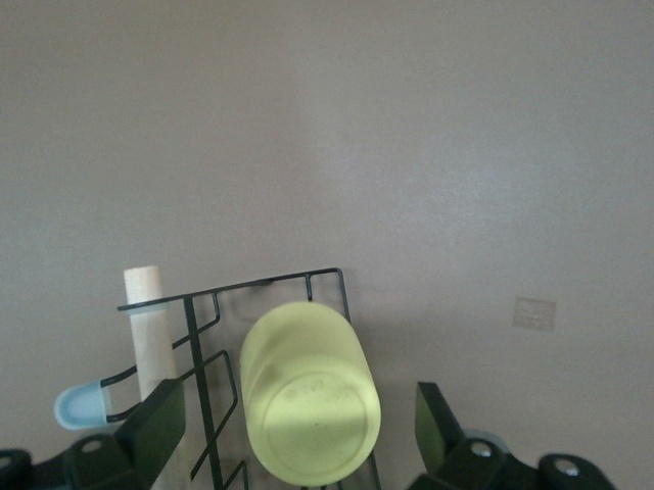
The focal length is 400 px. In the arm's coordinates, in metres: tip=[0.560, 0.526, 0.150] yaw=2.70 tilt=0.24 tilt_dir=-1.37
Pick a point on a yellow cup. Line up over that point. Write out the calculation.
Yellow cup: at (310, 393)
Spot straight below the gripper: (303, 390)
Gap right in the picture ≈ 0.004 m
Gap up in the picture ≈ -0.001 m
Picture right, in the arm's axes = (cos(yaw), sin(yaw)) = (cos(2.70), sin(2.70)) = (-0.904, 0.427)
Picture up, in the arm's axes = (-sin(yaw), cos(yaw)) = (-0.427, -0.904)
Move = gap right × picture right + gap up × picture up = 0.004 × (-0.904, 0.427) + (-0.001) × (-0.427, -0.904) = (-0.003, 0.003) m
New position = tip + move = (0.560, 0.526) + (-0.003, 0.003) = (0.557, 0.529) m
Distance to move = √((-0.003)² + 0.003²) = 0.004 m
Lined up before the move (within 0.02 m)? 0.004 < 0.02, so yes
